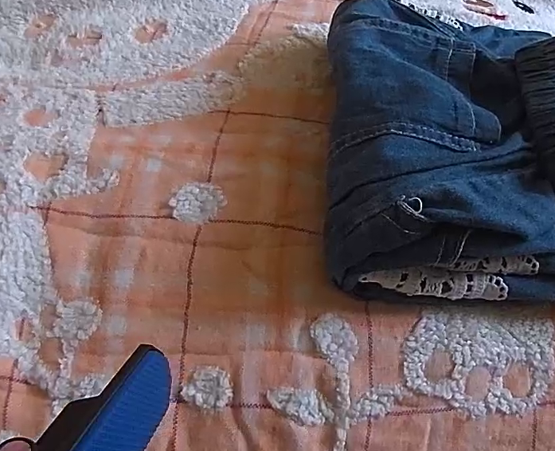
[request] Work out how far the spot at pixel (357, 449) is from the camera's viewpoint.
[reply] 0.172 m.
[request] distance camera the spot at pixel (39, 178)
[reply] 0.221 m.
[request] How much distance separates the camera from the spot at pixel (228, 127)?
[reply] 0.254 m.
